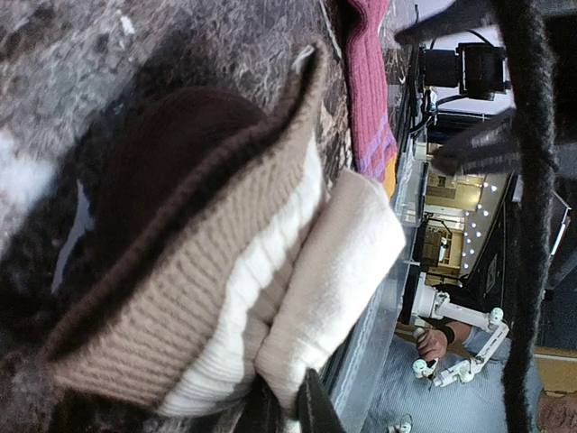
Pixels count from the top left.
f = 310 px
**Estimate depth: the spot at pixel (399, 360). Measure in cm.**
82.9 centimeters

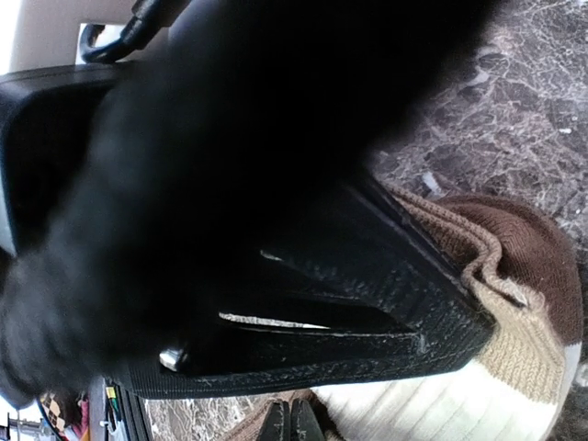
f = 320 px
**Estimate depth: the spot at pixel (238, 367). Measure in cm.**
3.6 centimeters

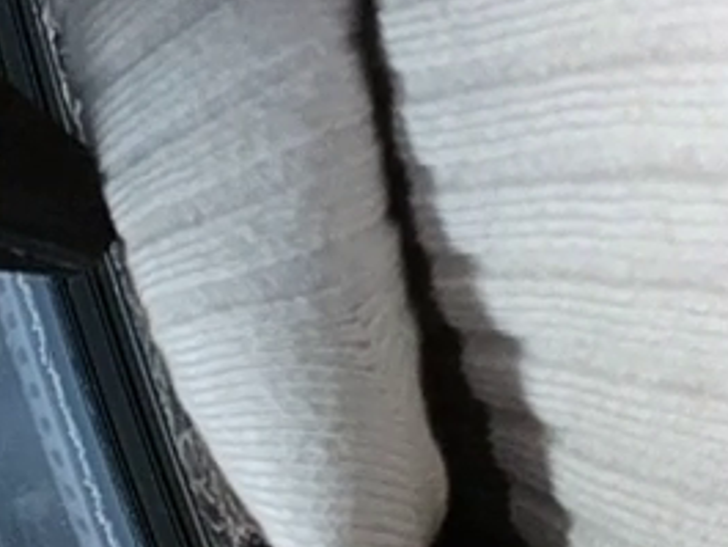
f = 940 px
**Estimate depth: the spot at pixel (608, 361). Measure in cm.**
6.1 centimeters

